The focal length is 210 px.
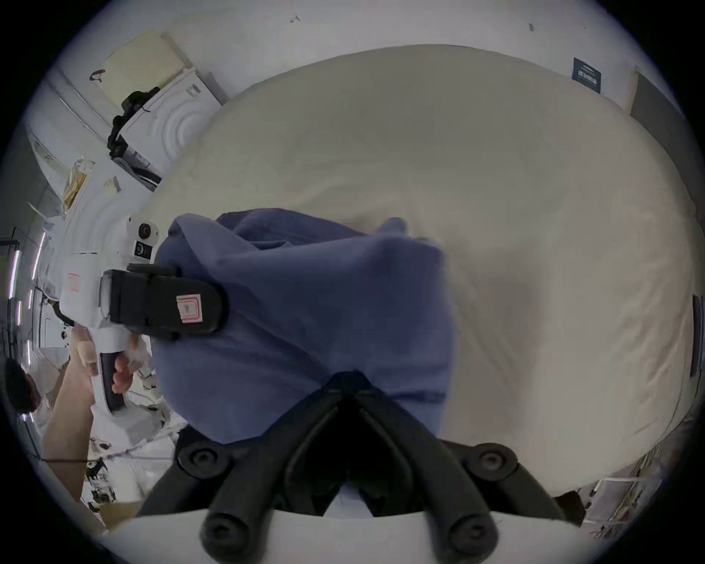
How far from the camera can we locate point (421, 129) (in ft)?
0.630

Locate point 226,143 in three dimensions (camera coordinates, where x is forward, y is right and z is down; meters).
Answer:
(0.350, -0.289, -0.319)

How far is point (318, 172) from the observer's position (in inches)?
8.18

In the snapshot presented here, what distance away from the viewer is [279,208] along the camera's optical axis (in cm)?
20.7

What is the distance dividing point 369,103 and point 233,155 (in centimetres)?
25.1

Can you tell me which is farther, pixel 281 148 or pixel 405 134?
pixel 281 148

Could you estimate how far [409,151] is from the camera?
187 mm

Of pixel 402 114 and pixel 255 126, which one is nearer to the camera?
pixel 402 114

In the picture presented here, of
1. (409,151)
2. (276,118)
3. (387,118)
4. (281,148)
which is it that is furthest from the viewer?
(276,118)

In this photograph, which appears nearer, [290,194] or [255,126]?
[290,194]

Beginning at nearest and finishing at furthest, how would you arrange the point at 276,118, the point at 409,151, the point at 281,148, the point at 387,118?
the point at 409,151
the point at 387,118
the point at 281,148
the point at 276,118

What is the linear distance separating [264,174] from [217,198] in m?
0.092

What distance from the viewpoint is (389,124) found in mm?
204

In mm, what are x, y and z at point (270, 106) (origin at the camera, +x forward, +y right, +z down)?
(358, -197, -422)

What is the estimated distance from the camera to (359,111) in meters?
0.226

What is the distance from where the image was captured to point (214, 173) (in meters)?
0.297

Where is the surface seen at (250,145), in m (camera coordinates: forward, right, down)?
(0.283, -0.175, -0.236)

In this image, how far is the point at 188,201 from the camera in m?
0.300

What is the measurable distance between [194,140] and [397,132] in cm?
85.2

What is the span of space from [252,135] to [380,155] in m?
0.283

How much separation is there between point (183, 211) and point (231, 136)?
0.221 meters

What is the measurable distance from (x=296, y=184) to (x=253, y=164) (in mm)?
113

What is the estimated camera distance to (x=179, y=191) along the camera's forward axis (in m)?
0.346
